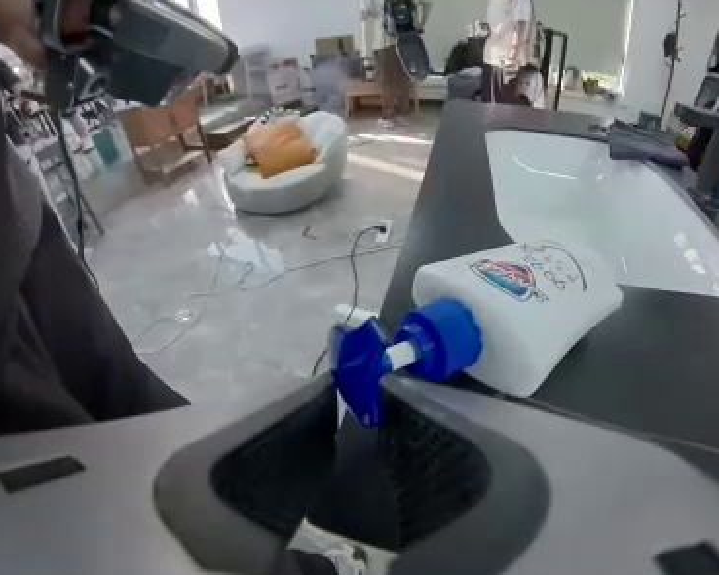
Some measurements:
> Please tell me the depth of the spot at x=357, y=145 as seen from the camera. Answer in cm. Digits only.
252.1
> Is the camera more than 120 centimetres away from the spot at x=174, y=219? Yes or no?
Yes
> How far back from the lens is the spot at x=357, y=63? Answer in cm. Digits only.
293.1
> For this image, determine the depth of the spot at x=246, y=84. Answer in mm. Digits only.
3369
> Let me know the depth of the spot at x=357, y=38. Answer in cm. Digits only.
292.9
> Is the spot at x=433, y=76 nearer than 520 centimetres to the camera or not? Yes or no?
Yes
